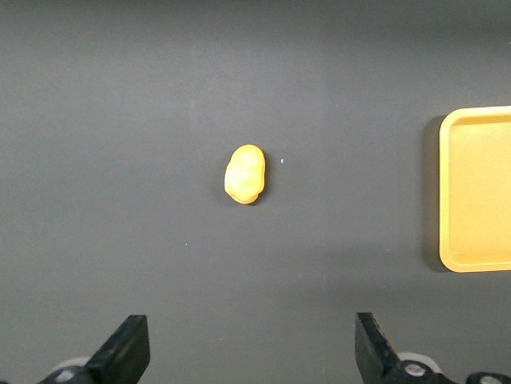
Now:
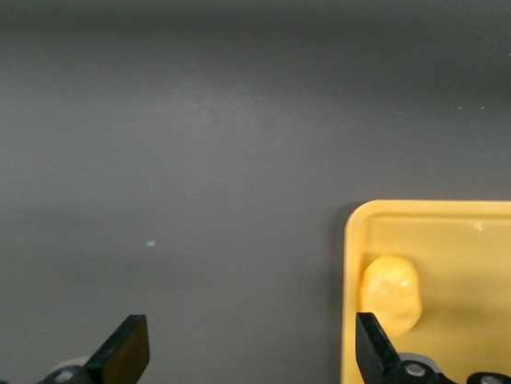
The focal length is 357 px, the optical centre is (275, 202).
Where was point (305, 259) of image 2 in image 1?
[403, 162]
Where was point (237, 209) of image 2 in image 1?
[351, 128]
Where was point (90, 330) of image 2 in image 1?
[228, 238]
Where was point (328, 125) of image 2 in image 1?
[418, 60]
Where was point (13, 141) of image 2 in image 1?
[159, 85]
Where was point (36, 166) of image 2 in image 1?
[180, 104]
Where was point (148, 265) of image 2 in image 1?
[278, 179]
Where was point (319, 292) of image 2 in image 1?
[414, 187]
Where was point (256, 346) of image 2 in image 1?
[367, 235]
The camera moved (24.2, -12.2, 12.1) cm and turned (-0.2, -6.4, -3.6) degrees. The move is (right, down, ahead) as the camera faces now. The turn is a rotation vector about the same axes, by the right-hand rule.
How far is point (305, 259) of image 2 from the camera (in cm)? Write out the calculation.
In image 1: (403, 162)
Lens distortion: small
With the camera's turn undone = (403, 162) rotated by (0.2, 6.4, 3.6) degrees = (453, 169)
Shift in x = 453 - 305 = 148 px
Pixels from centre = 453 - 275 = 178 px
Depth = (focal length * move right - pixels from centre * move ahead) / shift = (357 * 24.2 - 178 * 12.1) / 148 = (8639.4 - 2153.8) / 148 = 6485.6 / 148 = 43.8 cm
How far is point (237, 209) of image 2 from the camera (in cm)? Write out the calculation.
In image 1: (351, 128)
Lens distortion: small
With the camera's turn undone = (351, 128) rotated by (0.2, 6.4, 3.6) degrees = (399, 131)
Shift in x = 399 - 237 = 162 px
Pixels from centre = 399 - 275 = 124 px
Depth = (focal length * move right - pixels from centre * move ahead) / shift = (357 * 24.2 - 124 * 12.1) / 162 = (8639.4 - 1500.4) / 162 = 7139 / 162 = 44.1 cm
